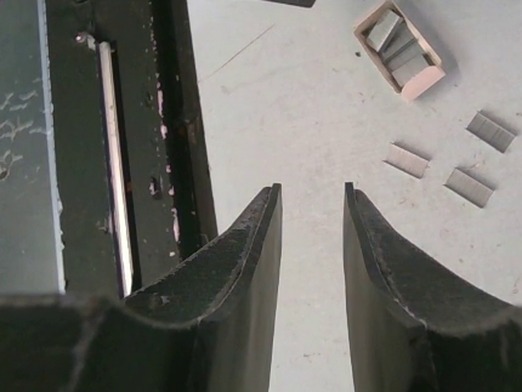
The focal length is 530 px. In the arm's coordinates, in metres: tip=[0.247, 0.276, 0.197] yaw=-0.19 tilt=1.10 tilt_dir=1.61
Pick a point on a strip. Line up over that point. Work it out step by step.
Strip: at (464, 185)
Spot straight below the gripper: (436, 211)
Error right in the picture ≈ 0.017 m
Error up in the picture ≈ 0.016 m
Picture right, in the arm's axes = (cos(yaw), sin(yaw)) = (cos(-0.19), sin(-0.19)) = (0.982, -0.189)
Picture up, in the arm's axes = (-sin(yaw), cos(yaw)) = (0.189, 0.982)
Move = error right * picture right + error up * picture up = 0.017 * (0.982, -0.189) + 0.016 * (0.189, 0.982) = (0.020, 0.012) m
Goal = tip + move = (0.247, 0.276) + (0.020, 0.012) = (0.267, 0.288) m
Distance to move = sqrt(0.020^2 + 0.012^2) = 0.023 m
Lined up before moving (within 0.02 m)? 0.023 >= 0.02, so no
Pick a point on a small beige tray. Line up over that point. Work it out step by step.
Small beige tray: at (431, 73)
Spot straight below the gripper: (436, 211)
Error right in the picture ≈ 0.003 m
Error up in the picture ≈ 0.082 m
Picture right, in the arm's axes = (cos(yaw), sin(yaw)) = (cos(-0.19), sin(-0.19)) = (0.982, -0.189)
Picture up, in the arm's axes = (-sin(yaw), cos(yaw)) = (0.189, 0.982)
Move = error right * picture right + error up * picture up = 0.003 * (0.982, -0.189) + 0.082 * (0.189, 0.982) = (0.018, 0.080) m
Goal = tip + move = (0.247, 0.276) + (0.018, 0.080) = (0.265, 0.356) m
Distance to move = sqrt(0.018^2 + 0.080^2) = 0.082 m
Lined up before moving (within 0.02 m)? 0.082 >= 0.02, so no
